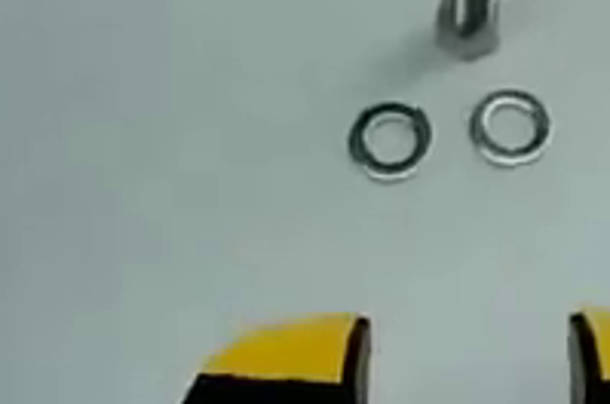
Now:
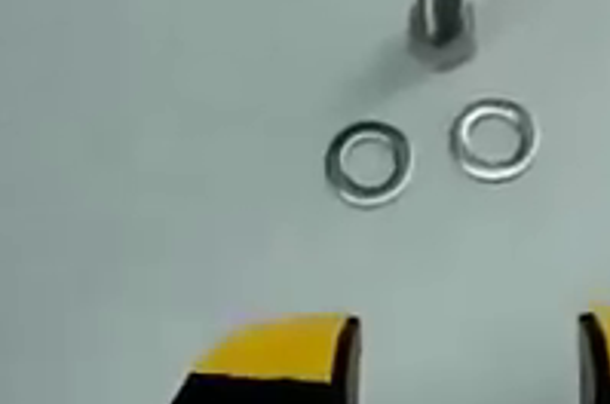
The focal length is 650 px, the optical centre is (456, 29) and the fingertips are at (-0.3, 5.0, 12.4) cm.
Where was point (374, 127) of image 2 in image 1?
[397, 108]
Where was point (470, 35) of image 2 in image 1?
[494, 29]
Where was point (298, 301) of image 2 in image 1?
[310, 289]
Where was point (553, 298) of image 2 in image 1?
[556, 283]
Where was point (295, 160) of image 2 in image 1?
[316, 138]
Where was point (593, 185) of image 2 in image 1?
[602, 179]
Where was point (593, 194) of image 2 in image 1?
[600, 186]
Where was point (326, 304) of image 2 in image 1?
[337, 301]
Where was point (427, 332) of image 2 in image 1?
[436, 312]
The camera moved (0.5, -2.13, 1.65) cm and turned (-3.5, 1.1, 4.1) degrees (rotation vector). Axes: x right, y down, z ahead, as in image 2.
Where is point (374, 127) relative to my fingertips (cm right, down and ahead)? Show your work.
Match in image 1: (397, 108)
Lens distortion: small
Without the rotation = (397, 108) rotated by (3.5, -1.1, -4.1) degrees = (389, 73)
Shift in y = 73 − 127 = -54 px
Pixels from centre = 73 − 29 = 44 px
Depth = (focal length × move down − pixels from centre × move ahead) / shift = (650 × (-2.13) − 44 × 1.65) / (-54) = (-1384.5 − 72.6) / (-54) = -1457.1 / (-54) = 27.0 cm
Right of the camera = (x − centre x) × depth / focal length = (374 − 456) × 27.0 / 650 = -3.4 cm
Down from the camera = (y − centre y) × depth / focal length = (127 − 29) × 27.0 / 650 = 4.1 cm
From the fingertips = (right, down, depth) − fingertips = (-3.4, 4.1, 27.0) − (-0.3, 5.0, 12.4) = (-3.1, -0.9, 14.6) cm
If I closed now, would that point be between the fingertips? no
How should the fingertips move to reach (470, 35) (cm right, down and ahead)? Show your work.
Match in image 1: (494, 29)
Lens distortion: small
Without the rotation = (494, 29) rotated by (3.5, -1.1, -4.1) degrees = (480, -13)
Shift in y = -13 − 35 = -48 px
Pixels from centre = -13 − 29 = -42 px
Depth = (focal length × move down − pixels from centre × move ahead) / shift = (650 × (-2.13) − (-42) × 1.65) / (-48) = (-1384.5 − (-69.3)) / (-48) = -1315.2 / (-48) = 27.4 cm
Right of the camera = (x − centre x) × depth / focal length = (470 − 456) × 27.4 / 650 = 0.6 cm
Down from the camera = (y − centre y) × depth / focal length = (35 − 29) × 27.4 / 650 = 0.3 cm
From the fingertips = (right, down, depth) − fingertips = (0.6, 0.3, 27.4) − (-0.3, 5.0, 12.4) = (0.9, -4.7, 15.0) cm
If I closed now, would that point be between the fingertips? no
